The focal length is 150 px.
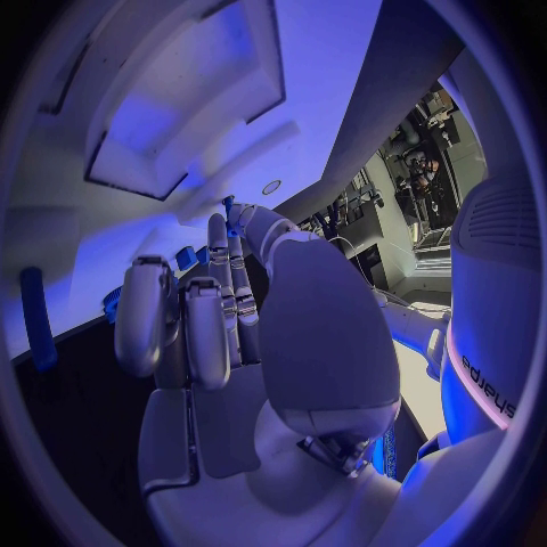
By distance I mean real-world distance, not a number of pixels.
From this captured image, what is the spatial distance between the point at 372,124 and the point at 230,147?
0.582 feet

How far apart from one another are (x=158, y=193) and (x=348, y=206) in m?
1.625

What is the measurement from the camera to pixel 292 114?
3.06 inches

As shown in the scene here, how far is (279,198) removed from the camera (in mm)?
217

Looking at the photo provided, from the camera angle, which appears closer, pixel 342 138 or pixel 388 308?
pixel 342 138

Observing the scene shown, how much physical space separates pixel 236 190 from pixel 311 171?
0.382 feet

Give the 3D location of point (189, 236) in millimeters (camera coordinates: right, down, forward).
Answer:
(-86, -32, 151)

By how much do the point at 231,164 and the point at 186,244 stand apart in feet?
0.338

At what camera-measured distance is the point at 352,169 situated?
271 mm

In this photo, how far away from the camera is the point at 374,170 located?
2.202 meters

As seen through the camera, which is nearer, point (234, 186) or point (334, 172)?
point (234, 186)

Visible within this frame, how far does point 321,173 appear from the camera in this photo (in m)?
0.211

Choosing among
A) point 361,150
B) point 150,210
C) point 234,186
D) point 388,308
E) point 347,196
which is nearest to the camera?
point 150,210

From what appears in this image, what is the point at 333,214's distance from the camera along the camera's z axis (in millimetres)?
729

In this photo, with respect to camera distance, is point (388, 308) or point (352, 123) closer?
point (352, 123)

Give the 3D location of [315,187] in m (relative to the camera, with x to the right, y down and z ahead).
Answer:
(0.090, -0.135, 0.277)

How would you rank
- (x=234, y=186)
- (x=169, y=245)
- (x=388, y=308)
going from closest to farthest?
(x=234, y=186) < (x=169, y=245) < (x=388, y=308)

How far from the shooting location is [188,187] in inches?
3.54

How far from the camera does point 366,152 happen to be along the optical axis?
207 mm

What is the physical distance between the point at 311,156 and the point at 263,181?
0.200 ft

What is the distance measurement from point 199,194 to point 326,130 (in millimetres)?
116

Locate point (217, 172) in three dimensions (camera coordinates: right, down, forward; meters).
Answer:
(-0.036, -0.055, 0.092)

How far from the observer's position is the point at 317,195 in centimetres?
34.6
